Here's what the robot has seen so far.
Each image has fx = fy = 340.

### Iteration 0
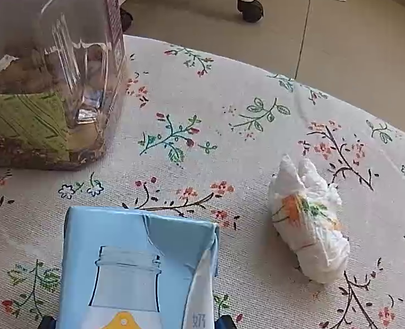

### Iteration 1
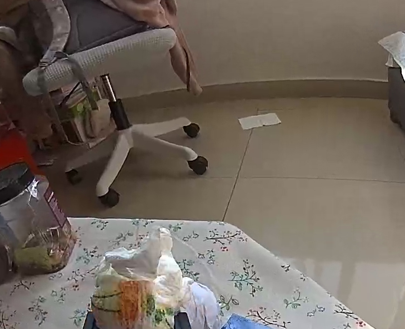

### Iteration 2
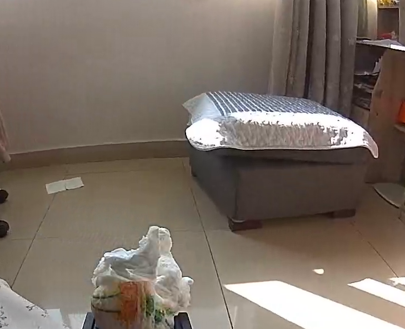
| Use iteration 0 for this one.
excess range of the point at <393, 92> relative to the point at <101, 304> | 25 inches |
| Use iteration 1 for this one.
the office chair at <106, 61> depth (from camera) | 36 inches |
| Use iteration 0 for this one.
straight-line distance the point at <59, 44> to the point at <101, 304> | 4 inches |
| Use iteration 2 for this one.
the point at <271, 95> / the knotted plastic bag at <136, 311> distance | 58 inches |
